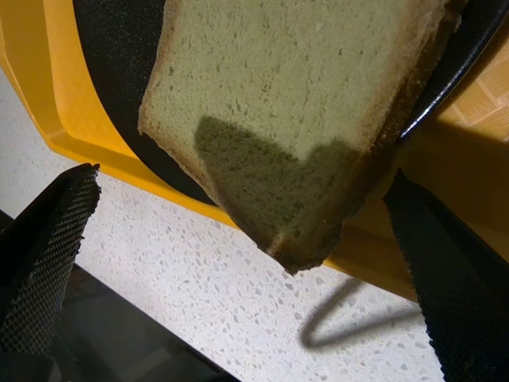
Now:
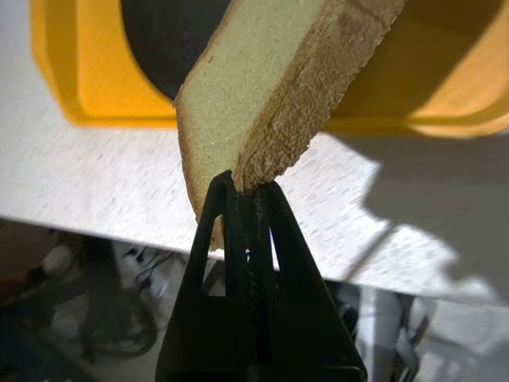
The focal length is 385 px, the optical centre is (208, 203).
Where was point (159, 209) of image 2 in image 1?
[149, 280]
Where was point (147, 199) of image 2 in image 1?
[136, 263]
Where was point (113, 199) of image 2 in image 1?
[102, 248]
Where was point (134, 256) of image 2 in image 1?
hidden
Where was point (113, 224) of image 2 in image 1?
[105, 275]
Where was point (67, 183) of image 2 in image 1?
hidden
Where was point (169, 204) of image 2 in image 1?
[159, 280]
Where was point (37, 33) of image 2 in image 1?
out of view
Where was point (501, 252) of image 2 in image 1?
out of view
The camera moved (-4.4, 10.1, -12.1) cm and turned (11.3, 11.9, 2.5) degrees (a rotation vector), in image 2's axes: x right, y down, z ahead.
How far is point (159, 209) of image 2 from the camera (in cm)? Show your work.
Match in image 1: (149, 280)
Lens distortion: small
With the camera's turn undone = (149, 280) rotated by (-11.3, -11.9, -2.5) degrees = (62, 375)
Disparity in y = 375 - 209 = 166 px
Pixels from centre = 375 - 203 = 172 px
Depth = (focal length × move down - pixels from centre × move ahead) / disparity = (385 × 10.1 - 172 × (-12.1)) / 166 = (3888.5 - (-2081.2)) / 166 = 5969.7 / 166 = 36.0 cm
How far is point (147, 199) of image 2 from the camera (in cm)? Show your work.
Match in image 1: (136, 263)
Lens distortion: small
With the camera's turn undone = (136, 263) rotated by (-11.3, -11.9, -2.5) degrees = (47, 357)
Disparity in y = 357 - 199 = 158 px
Pixels from centre = 357 - 203 = 154 px
Depth = (focal length × move down - pixels from centre × move ahead) / disparity = (385 × 10.1 - 154 × (-12.1)) / 158 = (3888.5 - (-1863.4)) / 158 = 5751.9 / 158 = 36.4 cm
